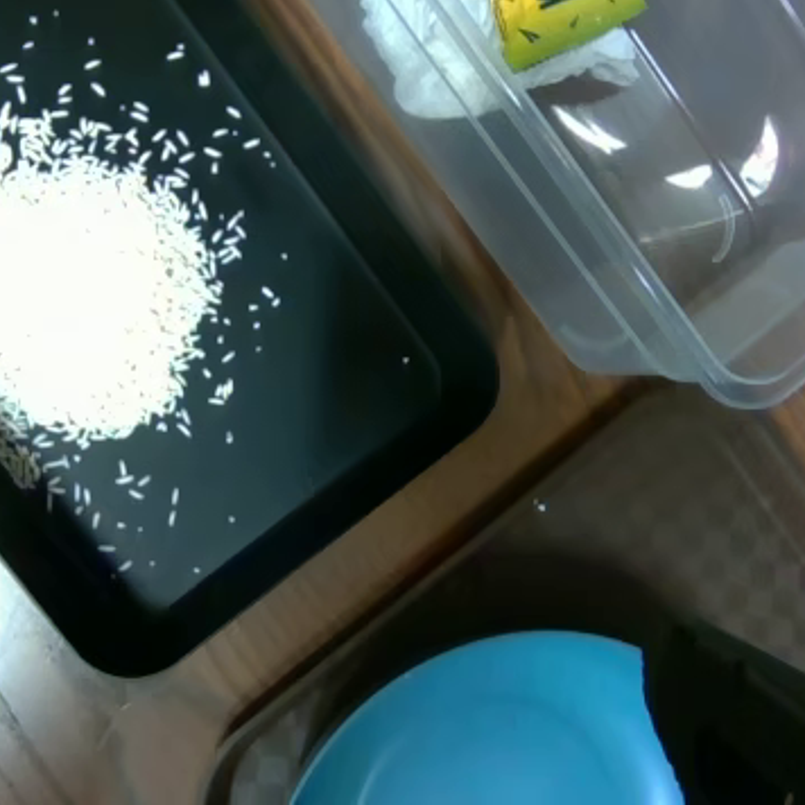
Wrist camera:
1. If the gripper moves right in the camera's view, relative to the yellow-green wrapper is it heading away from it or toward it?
toward it
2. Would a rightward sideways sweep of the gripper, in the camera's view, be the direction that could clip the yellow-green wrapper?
yes
